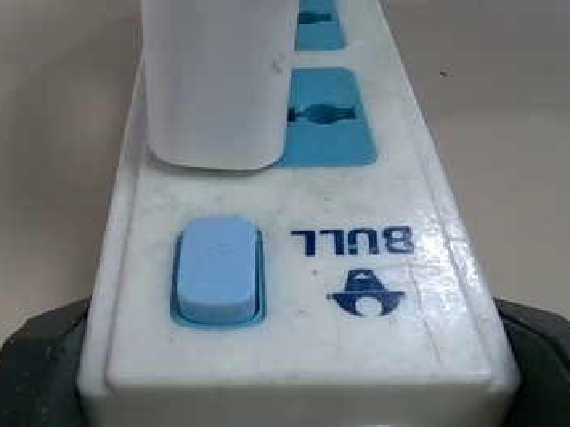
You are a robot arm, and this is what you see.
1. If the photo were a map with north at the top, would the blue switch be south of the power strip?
no
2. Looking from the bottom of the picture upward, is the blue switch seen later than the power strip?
yes
